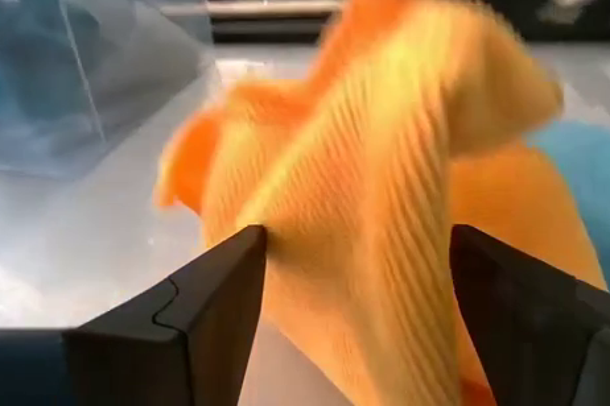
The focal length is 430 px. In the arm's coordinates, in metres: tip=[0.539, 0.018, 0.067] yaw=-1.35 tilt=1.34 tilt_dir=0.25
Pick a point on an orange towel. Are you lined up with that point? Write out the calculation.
Orange towel: pixel (361, 156)
Where the gripper would land if lowered vertically: (363, 247)
Gap right in the image ≈ 0.000 m
Gap up in the image ≈ -0.005 m, ignoring height (the point only appears above the landing spot because of the viewpoint)
Image right, in the arm's axes = (cos(yaw), sin(yaw)) = (cos(-1.35), sin(-1.35)) = (0.219, -0.976)
Image up, in the arm's axes = (-sin(yaw), cos(yaw)) = (0.976, 0.219)
Move = gap right × image right + gap up × image up = 0.000 × (0.219, -0.976) + (-0.005) × (0.976, 0.219) = (-0.005, -0.001) m
Target = tip + move = (0.539, 0.018) + (-0.005, -0.001) = (0.534, 0.017) m
Distance to move = √((-0.005)² + (-0.001)²) = 0.005 m
Lined up (within 0.02 m)? 0.005 < 0.02, so yes
